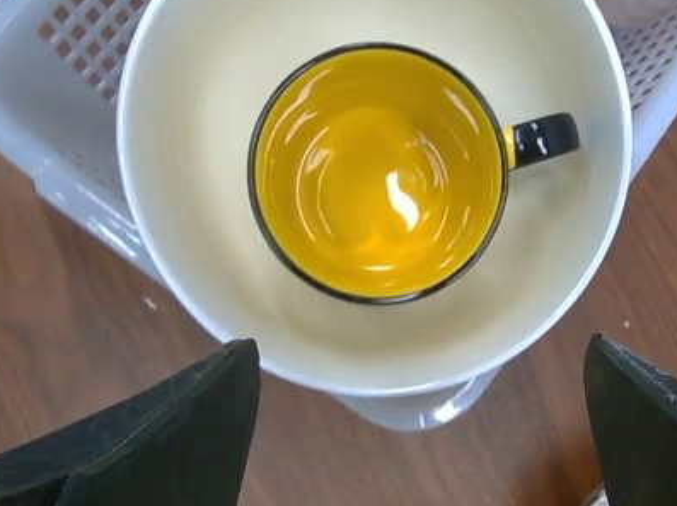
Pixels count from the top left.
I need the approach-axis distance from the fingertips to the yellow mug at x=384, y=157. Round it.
The yellow mug at x=384, y=157 is 12 centimeters ahead.
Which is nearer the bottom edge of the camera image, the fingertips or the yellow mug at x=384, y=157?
The fingertips are closer to the bottom edge than the yellow mug at x=384, y=157.
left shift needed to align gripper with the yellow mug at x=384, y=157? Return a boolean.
True
